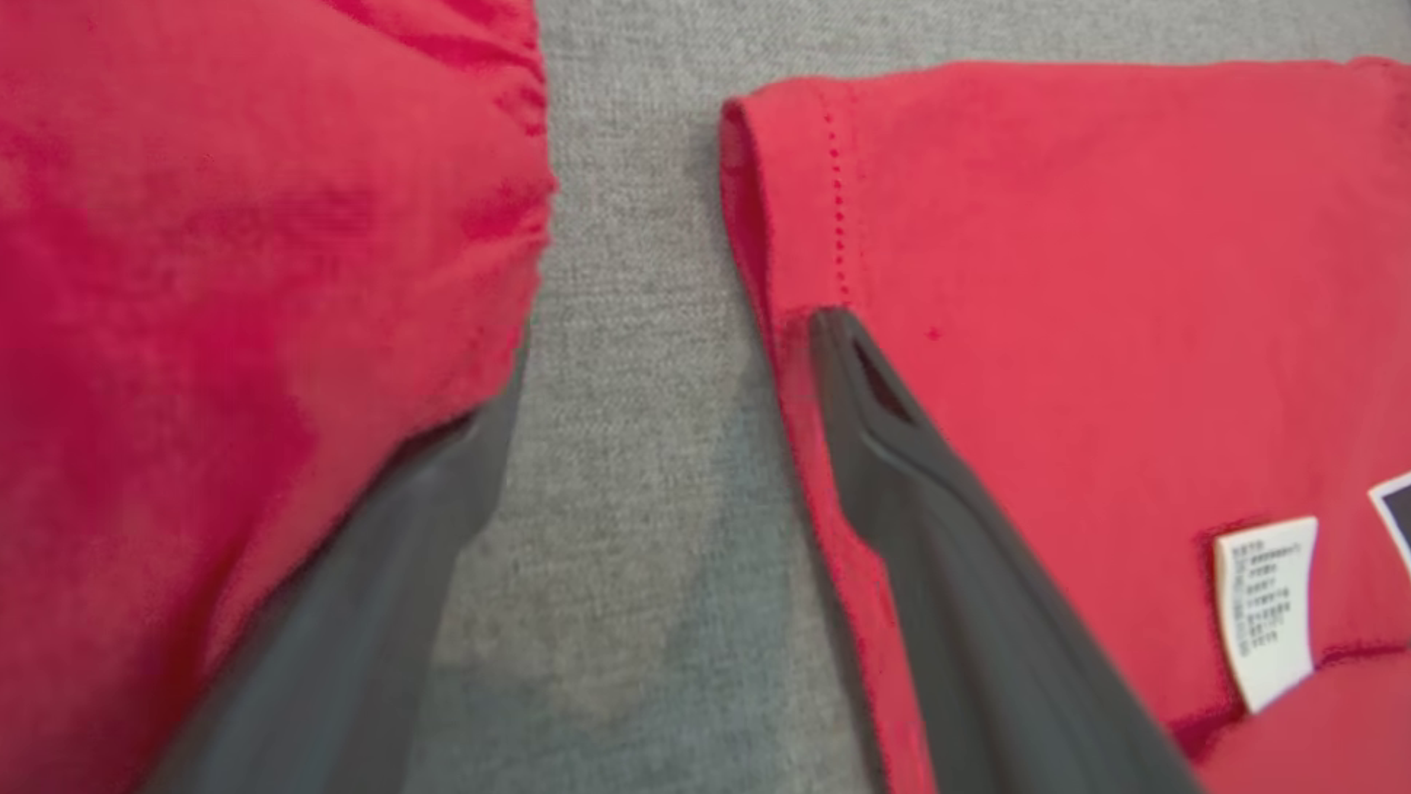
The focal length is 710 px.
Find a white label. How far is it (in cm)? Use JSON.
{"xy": [1264, 555], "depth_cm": 12.3}
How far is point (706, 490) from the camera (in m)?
0.096
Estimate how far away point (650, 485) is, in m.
0.094
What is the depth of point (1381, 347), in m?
0.154
